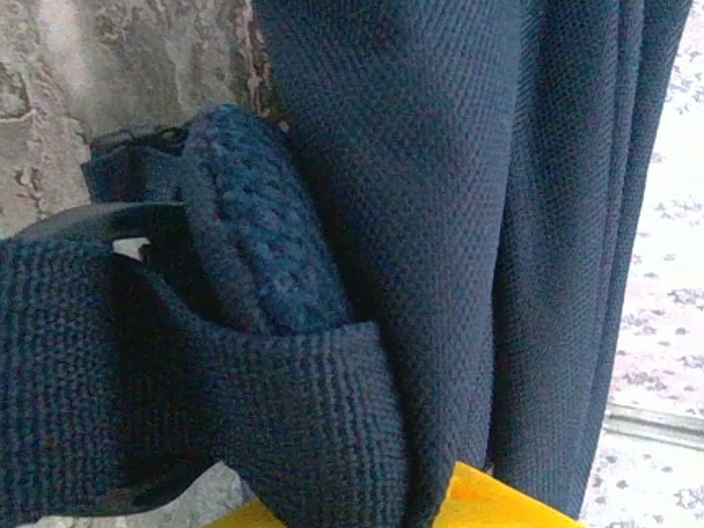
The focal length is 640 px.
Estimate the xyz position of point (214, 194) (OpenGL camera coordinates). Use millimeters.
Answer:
(-13, 7, -62)

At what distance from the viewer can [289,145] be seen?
0.230ft

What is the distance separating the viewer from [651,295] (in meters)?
0.61

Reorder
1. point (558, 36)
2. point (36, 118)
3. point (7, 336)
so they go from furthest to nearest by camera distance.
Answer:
point (36, 118)
point (558, 36)
point (7, 336)

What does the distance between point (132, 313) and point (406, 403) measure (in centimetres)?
3.0

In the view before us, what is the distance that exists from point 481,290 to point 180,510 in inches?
7.84

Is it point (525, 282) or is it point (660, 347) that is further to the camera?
point (660, 347)

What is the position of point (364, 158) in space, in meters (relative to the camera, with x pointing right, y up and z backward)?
(0.001, 0.011, -0.066)

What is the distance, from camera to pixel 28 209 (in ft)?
0.58

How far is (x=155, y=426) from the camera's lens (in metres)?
0.07

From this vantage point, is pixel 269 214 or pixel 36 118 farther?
pixel 36 118

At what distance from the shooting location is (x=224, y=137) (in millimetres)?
65

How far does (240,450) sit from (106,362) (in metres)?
0.02

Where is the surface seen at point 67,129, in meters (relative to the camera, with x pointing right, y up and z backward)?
(-0.082, 0.039, -0.185)

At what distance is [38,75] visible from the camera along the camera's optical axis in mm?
177

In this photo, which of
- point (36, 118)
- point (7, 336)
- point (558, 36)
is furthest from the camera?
point (36, 118)

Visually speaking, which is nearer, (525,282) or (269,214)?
(269,214)

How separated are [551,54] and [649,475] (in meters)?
0.81

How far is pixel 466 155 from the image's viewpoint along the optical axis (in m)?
0.07

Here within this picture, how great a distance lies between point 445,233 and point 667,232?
53.8 centimetres

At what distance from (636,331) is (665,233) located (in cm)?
17.0

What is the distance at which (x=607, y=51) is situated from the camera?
0.364 feet

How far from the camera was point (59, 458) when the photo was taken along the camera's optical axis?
0.06m
